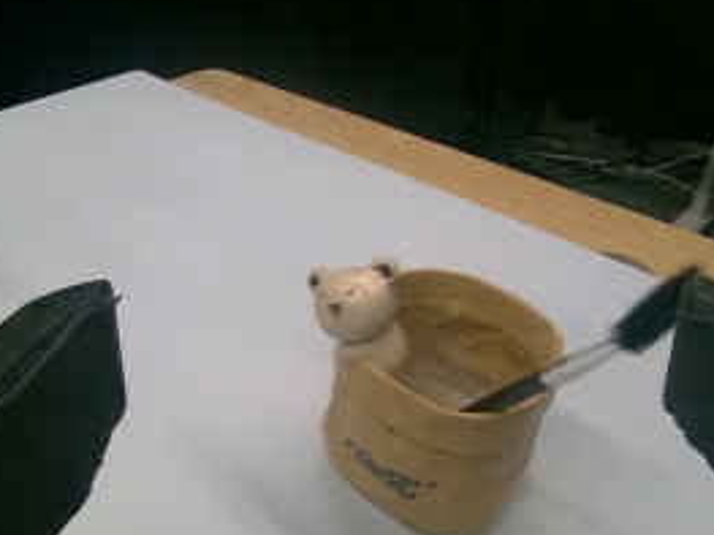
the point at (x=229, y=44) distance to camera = 1.458 m
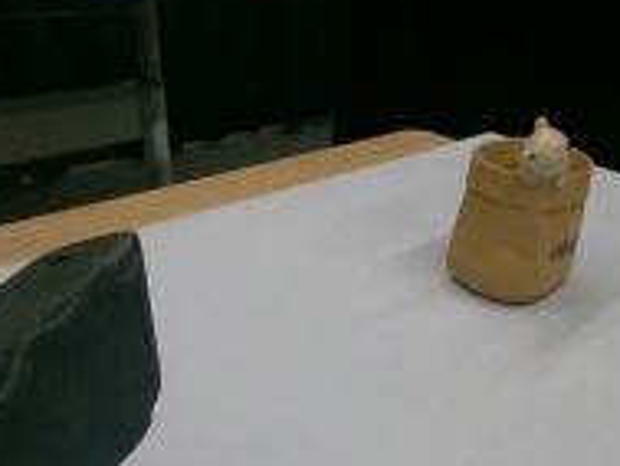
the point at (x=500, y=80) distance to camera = 1.296 m
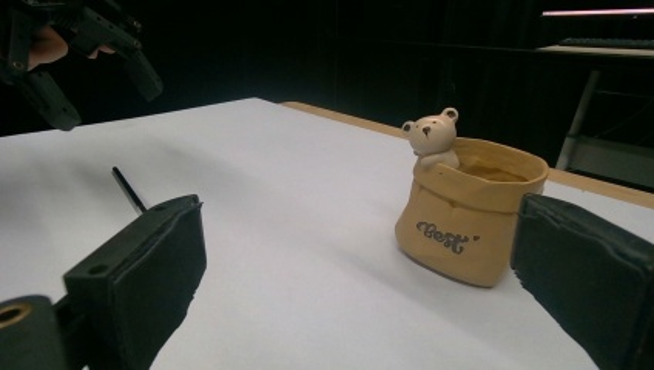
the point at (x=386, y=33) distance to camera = 1.556 m
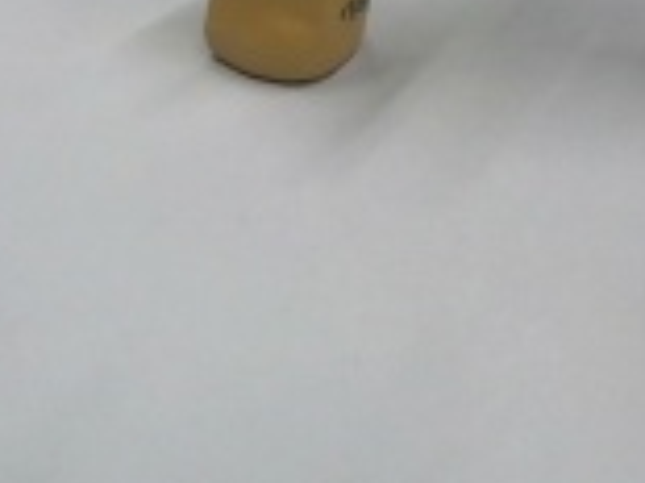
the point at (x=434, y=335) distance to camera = 0.295 m
